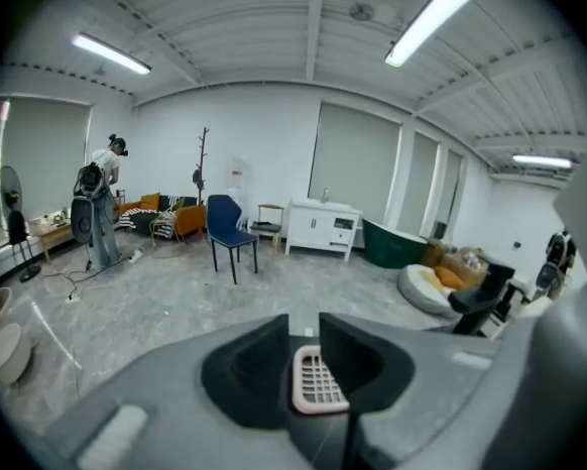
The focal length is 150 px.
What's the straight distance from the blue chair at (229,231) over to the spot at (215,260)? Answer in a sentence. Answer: The vector from the blue chair at (229,231) to the spot at (215,260) has a length of 0.36 metres.
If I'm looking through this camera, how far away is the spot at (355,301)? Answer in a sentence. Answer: From the lens, the spot at (355,301) is about 1.38 metres away.
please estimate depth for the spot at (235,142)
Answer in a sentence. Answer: Along the camera's viewing axis, the spot at (235,142) is 2.25 metres out.
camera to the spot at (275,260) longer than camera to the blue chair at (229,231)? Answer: Yes
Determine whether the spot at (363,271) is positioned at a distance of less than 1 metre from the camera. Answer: No
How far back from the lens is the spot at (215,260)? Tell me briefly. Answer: The camera depth at the spot at (215,260) is 1.55 metres.
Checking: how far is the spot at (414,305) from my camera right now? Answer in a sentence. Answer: The spot at (414,305) has a depth from the camera of 1.30 metres.
